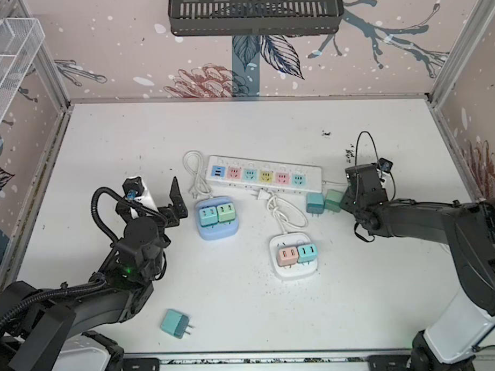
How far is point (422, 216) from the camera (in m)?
0.61
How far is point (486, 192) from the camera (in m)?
1.04
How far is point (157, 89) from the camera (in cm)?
125.8
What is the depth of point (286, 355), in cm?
78.2
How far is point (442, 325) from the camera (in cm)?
61.8
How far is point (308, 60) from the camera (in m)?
1.18
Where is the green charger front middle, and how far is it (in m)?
(224, 212), 0.904 m
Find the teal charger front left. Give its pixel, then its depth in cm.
(208, 215), 89.4 cm
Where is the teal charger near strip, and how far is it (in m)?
(315, 203), 0.970 m
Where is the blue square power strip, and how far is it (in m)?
(226, 231), 0.931 m
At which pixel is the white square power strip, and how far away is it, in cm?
(293, 254), 83.2 cm
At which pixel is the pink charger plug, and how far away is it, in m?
(287, 256), 0.830 m
